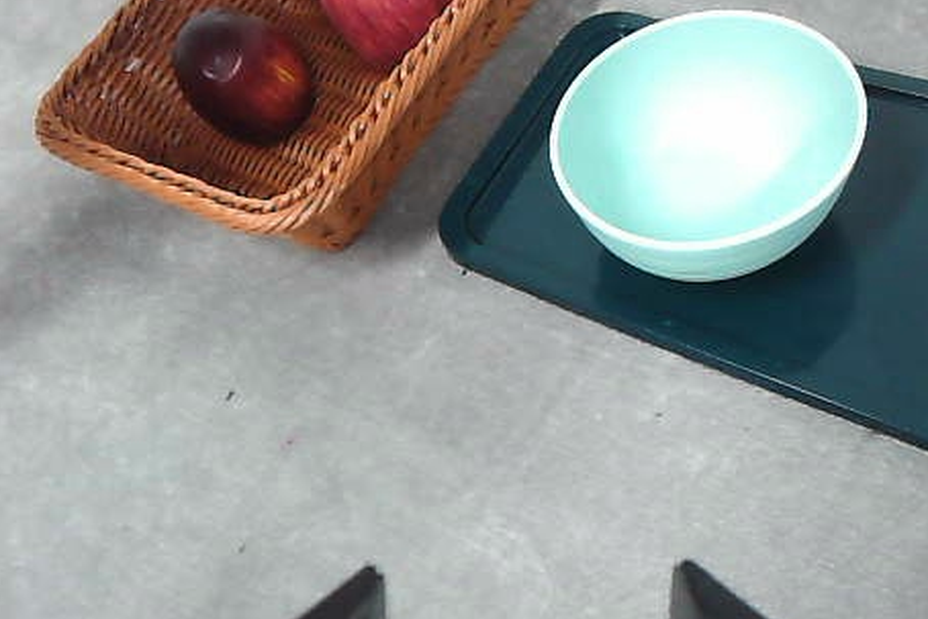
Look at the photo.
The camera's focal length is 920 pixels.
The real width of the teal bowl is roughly 0.120 m.
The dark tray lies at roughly 0.358 m from the camera.
